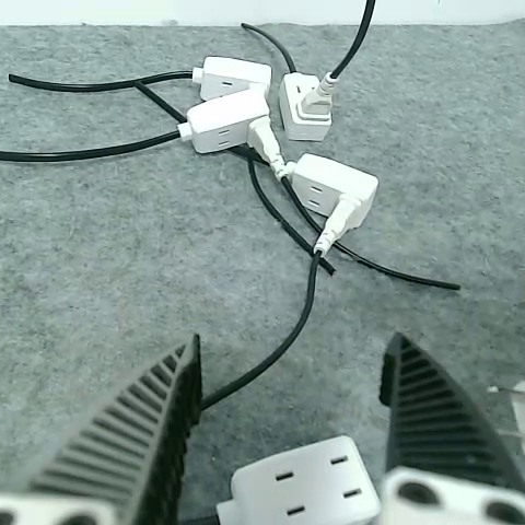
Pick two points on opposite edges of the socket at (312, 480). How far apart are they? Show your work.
Real size ≈ 5.1 cm
Edge pixels: (231, 480), (370, 480)
Apparent size = 370 - 231 = 139 px
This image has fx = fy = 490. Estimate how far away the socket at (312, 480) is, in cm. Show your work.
Depth = focal length · real size / apparent size = 490 · 5.1 / 139 = 18.0 cm
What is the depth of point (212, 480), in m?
0.192
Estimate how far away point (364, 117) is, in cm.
39.9
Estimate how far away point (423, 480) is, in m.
0.078
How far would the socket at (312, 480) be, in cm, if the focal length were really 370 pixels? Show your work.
Depth = focal length · real size / apparent size = 370 · 5.1 / 139 = 13.6 cm
